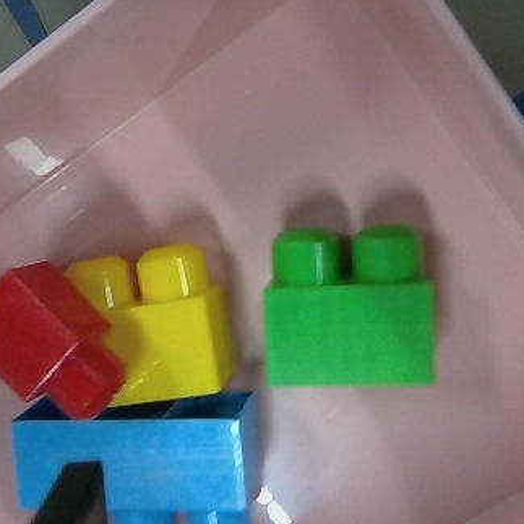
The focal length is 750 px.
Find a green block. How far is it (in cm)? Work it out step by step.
Pixel: (341, 326)
Edges: (264, 306), (432, 304)
Apparent size = √((432 − 264)² + (306 − 304)²) = 168 px
Physical size ≈ 6.1 cm
Depth = focal length × physical size ÷ apparent size = 750 × 6.1 ÷ 168 = 27.2 cm
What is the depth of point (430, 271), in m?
0.305
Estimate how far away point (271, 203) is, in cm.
31.2
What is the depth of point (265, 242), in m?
0.314
